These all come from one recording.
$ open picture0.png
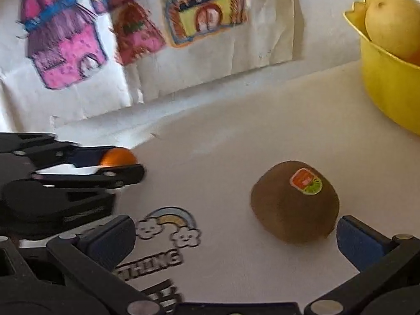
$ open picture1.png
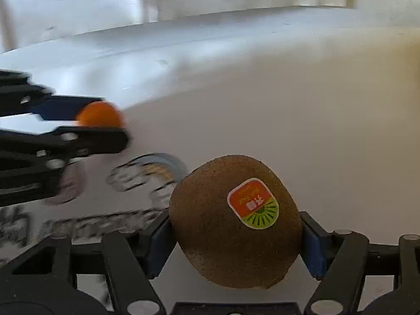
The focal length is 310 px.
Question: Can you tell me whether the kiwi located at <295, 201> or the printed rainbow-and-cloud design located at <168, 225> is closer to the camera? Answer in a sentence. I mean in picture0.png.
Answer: The kiwi is closer.

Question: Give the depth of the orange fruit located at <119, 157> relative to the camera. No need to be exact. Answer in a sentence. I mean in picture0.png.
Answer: I'd say 273 mm.

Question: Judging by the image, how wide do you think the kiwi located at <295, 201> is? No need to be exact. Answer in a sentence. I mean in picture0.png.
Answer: I'd say 64 mm.

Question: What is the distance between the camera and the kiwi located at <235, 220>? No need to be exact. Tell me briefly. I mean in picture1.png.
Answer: 110 mm, roughly.

